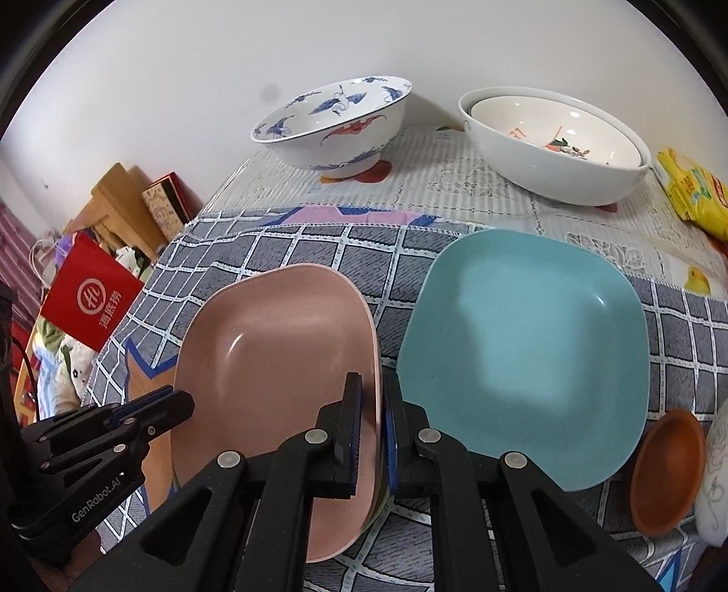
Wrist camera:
Q1. Give the pixel coordinates of a blue-and-white crane-painted bowl.
A1. [332, 128]

Q2. What's the camera depth reading for pixel [286, 422]? I need it in m. No need to be exact.
A2. I'd estimate 0.15 metres.

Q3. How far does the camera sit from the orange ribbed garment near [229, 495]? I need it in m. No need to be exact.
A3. I don't see an orange ribbed garment.

Q4. Along the viewing direction, how far away is pixel [483, 257]? I need it in m. No need to be exact.
A4. About 0.17 metres.

Q5. the depth at the teal square plate near [523, 355]? I need it in m. No need to be exact.
A5. 0.14 metres, roughly.

